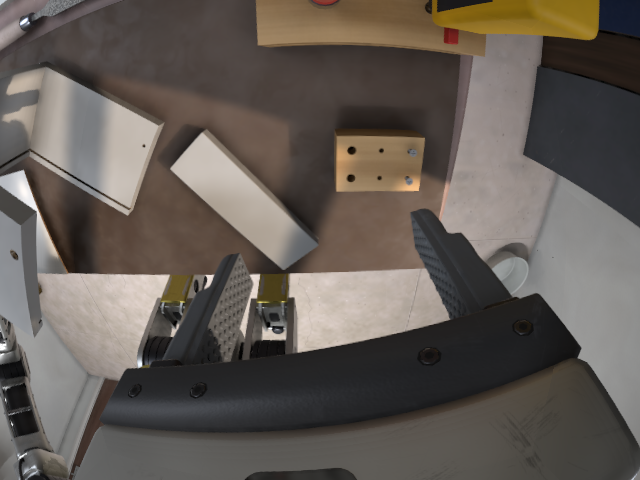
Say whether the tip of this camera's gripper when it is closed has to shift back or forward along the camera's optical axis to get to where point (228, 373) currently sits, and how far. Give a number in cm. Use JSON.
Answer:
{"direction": "back", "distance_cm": 8.8}

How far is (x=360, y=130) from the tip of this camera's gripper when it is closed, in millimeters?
202

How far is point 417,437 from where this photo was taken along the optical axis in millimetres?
41

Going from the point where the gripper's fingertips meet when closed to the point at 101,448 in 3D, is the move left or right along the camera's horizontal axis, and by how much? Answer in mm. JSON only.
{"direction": "left", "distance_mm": 53}

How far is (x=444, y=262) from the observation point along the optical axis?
101 millimetres

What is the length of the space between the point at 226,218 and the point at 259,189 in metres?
0.056

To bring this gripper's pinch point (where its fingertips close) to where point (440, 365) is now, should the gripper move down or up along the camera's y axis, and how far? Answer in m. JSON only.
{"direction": "down", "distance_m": 0.019}

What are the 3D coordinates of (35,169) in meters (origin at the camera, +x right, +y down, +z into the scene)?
(-0.413, -0.102, 0.313)

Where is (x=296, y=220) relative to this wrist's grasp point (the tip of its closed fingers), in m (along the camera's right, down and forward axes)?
(-0.031, -0.028, 0.215)

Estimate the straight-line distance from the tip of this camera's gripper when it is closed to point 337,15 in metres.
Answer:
0.182

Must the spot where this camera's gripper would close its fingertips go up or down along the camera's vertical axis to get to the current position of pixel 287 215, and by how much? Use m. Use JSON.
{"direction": "up", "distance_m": 0.033}

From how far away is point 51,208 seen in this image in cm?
35.0

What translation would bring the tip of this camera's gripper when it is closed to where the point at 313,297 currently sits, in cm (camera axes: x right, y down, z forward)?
(-3.9, 30.6, 151.9)

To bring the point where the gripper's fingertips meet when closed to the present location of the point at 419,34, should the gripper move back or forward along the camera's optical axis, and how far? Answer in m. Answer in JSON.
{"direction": "forward", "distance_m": 0.052}

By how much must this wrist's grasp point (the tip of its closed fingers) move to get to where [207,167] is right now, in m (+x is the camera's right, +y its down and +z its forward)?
(-0.126, -0.084, 0.167)

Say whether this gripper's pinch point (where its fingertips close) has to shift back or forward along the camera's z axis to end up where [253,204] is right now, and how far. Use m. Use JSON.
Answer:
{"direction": "forward", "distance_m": 0.194}

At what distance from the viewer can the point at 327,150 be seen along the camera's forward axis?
1.085 ft

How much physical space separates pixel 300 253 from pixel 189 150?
0.591 ft

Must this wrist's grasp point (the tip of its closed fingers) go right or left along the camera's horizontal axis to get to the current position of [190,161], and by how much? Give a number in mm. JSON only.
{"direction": "left", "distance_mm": 145}

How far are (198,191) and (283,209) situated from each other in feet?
0.330
